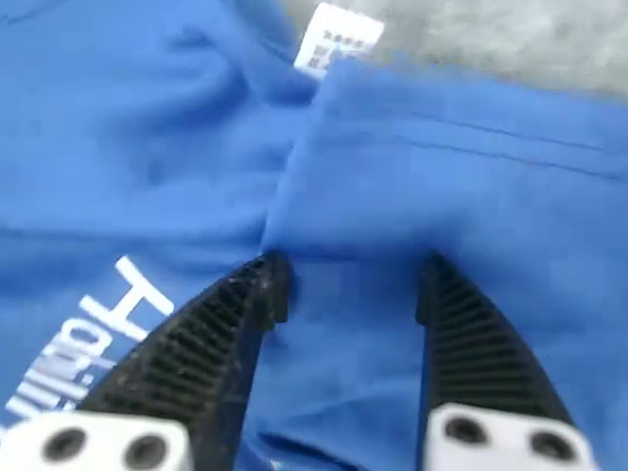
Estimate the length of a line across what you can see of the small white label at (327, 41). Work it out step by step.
Physical size ~ 1.4 cm
Edge pixels: (305, 32), (360, 54)
Size in pixels = sqrt((360 - 305)**2 + (54 - 32)**2) = 59 px
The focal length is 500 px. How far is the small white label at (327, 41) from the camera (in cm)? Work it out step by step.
Distance = focal length * physical size / size in pixels = 500 * 1.4 / 59 = 11.9 cm
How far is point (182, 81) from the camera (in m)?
0.12
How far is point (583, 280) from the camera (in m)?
0.12
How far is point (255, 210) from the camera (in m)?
0.13
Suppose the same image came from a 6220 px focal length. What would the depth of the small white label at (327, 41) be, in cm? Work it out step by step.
Distance = focal length * physical size / size in pixels = 6220 * 1.4 / 59 = 147.6 cm
